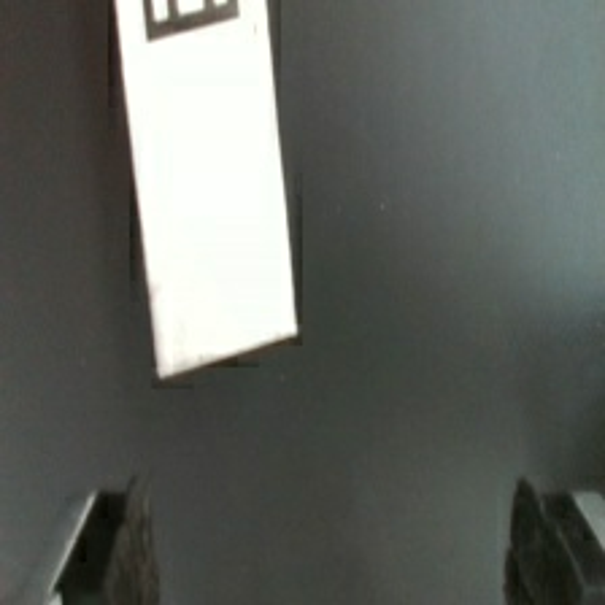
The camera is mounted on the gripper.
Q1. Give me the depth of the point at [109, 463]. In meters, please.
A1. About 0.124m from the camera.

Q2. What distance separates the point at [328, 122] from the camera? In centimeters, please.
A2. It's roughly 12.3cm from the lens.

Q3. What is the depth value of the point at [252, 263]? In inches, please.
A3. Maybe 3.7in.

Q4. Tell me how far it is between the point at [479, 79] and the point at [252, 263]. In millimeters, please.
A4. I'd say 77mm.

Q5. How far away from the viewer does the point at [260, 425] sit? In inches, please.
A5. It's roughly 5.0in from the lens.

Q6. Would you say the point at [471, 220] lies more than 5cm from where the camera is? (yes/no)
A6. yes

